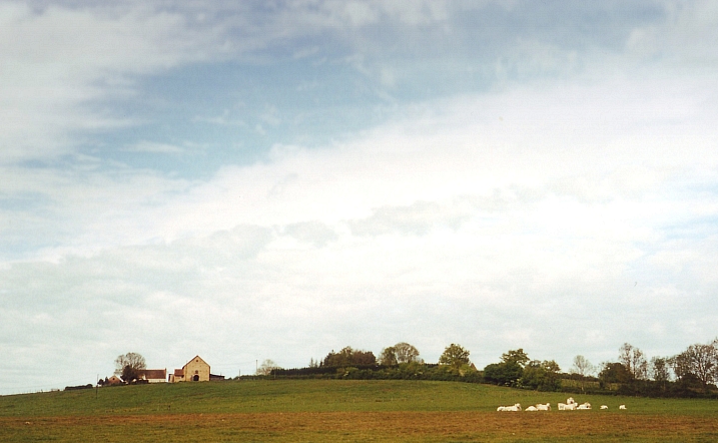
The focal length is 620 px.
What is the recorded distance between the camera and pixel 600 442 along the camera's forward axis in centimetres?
3010

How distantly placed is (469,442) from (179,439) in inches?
624

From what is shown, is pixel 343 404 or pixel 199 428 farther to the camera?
pixel 343 404

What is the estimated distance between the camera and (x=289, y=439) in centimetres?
3366

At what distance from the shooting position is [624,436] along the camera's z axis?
3252 centimetres

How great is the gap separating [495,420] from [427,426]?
8.38 m

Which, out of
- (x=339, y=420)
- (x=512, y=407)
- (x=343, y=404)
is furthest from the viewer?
(x=343, y=404)

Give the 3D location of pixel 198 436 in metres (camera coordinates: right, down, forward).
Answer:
(-9.34, 12.55, 36.34)

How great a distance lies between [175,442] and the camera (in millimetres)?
32869

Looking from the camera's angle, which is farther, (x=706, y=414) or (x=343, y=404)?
(x=343, y=404)

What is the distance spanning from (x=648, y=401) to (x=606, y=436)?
165 feet

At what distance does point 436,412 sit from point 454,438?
26.9 m

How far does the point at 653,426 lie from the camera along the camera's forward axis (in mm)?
38183

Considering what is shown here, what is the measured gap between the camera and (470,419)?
48368mm

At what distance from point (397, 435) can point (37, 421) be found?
133ft

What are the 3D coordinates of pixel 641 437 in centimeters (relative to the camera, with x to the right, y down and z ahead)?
(1443, 1105, 3188)

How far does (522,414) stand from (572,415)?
4.58 meters

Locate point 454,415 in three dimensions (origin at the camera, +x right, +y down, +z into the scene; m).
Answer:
(8.23, 16.80, 53.96)

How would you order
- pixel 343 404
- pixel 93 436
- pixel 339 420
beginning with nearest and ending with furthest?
pixel 93 436 < pixel 339 420 < pixel 343 404

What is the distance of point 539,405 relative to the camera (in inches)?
2578

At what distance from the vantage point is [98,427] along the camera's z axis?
4552cm

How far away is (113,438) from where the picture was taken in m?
35.6

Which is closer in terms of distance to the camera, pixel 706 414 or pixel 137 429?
pixel 137 429
